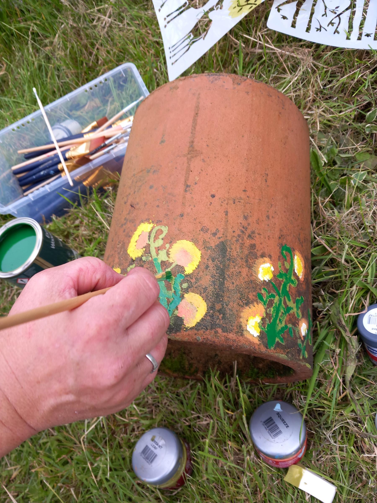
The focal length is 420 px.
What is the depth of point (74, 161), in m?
0.582
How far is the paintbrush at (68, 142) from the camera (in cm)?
59.8
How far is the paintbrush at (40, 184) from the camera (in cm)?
58.9
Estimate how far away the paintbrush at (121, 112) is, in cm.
58.9
